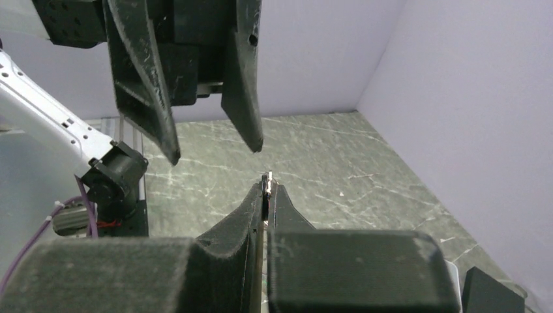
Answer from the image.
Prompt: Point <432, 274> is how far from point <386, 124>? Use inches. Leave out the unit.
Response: 37.0

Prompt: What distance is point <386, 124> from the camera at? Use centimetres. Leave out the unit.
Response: 90.8

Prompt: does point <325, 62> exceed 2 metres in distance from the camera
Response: no

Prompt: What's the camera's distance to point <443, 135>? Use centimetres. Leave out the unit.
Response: 73.5

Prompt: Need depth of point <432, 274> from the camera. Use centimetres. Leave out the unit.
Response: 3.1

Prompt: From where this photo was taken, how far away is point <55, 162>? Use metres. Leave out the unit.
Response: 0.588

